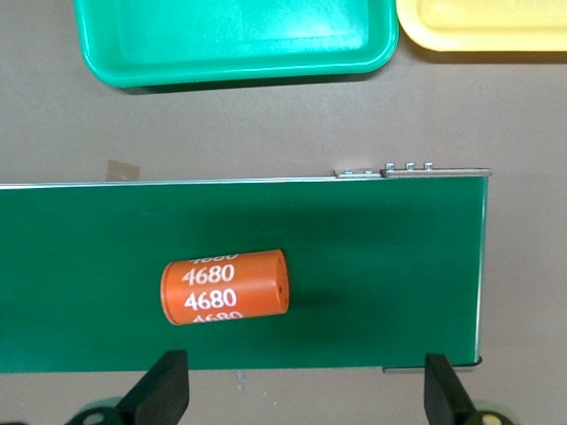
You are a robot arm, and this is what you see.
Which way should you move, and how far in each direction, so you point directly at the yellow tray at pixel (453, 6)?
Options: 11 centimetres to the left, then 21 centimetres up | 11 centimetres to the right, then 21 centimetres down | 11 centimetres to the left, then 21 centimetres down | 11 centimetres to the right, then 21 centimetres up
11 centimetres to the right, then 21 centimetres up

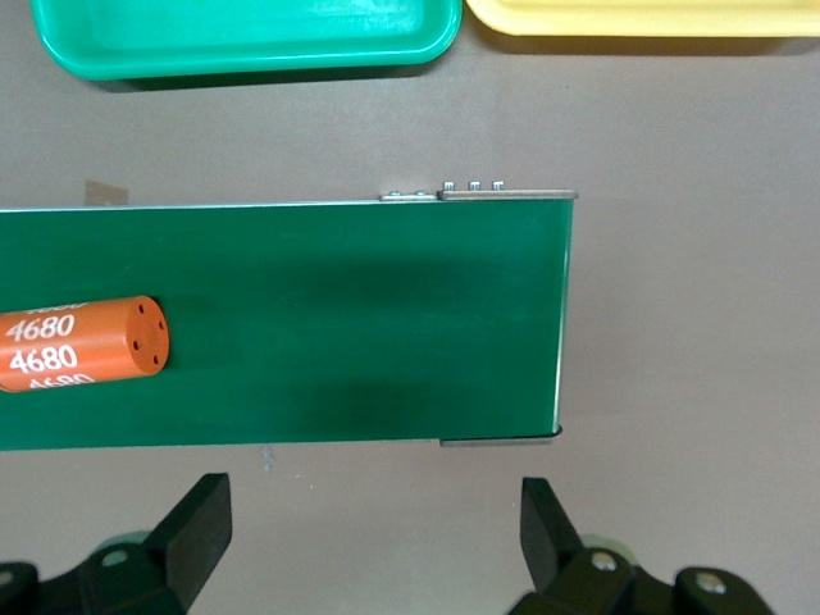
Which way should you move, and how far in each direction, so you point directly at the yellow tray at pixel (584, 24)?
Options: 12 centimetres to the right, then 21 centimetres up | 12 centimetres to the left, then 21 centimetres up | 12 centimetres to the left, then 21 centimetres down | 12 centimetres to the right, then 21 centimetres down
12 centimetres to the right, then 21 centimetres up

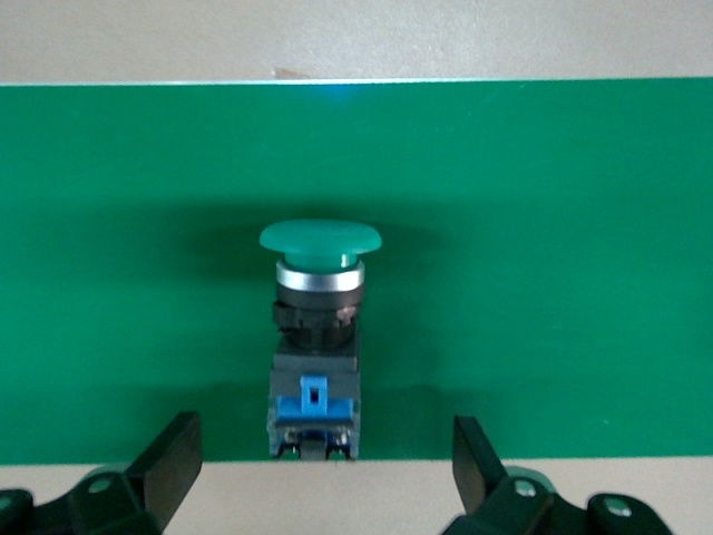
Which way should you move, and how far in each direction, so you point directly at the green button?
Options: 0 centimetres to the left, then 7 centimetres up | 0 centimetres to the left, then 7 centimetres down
0 centimetres to the left, then 7 centimetres up

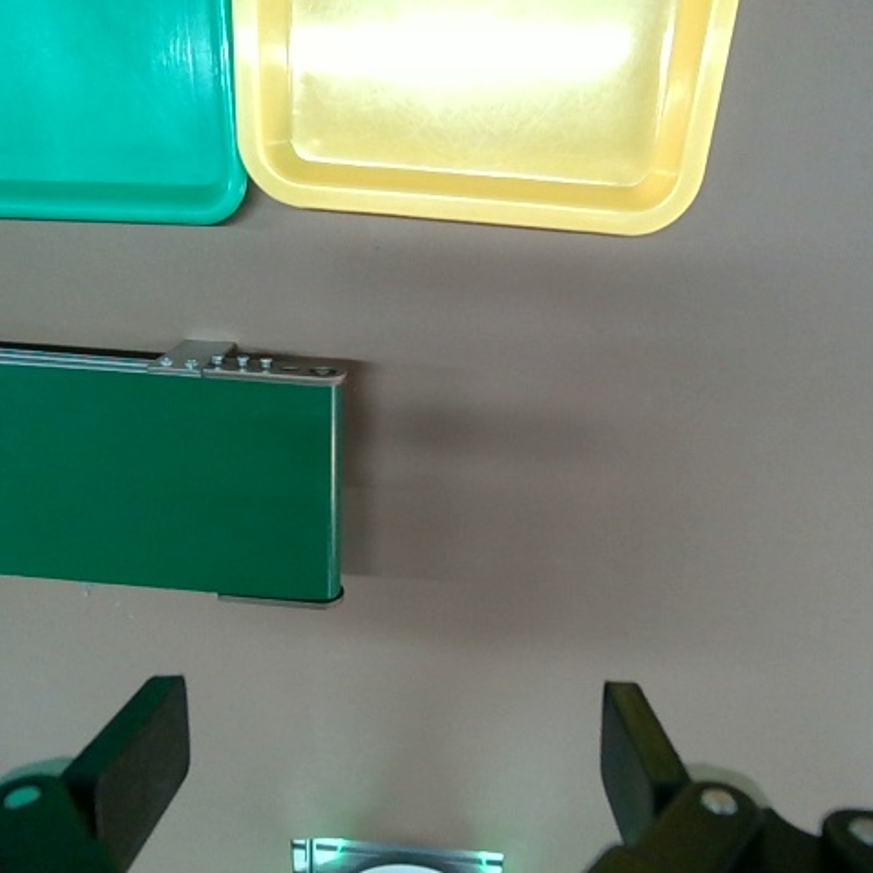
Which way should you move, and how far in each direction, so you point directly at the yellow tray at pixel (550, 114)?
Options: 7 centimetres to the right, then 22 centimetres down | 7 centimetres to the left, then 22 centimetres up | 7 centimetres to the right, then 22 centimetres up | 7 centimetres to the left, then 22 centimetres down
7 centimetres to the right, then 22 centimetres up

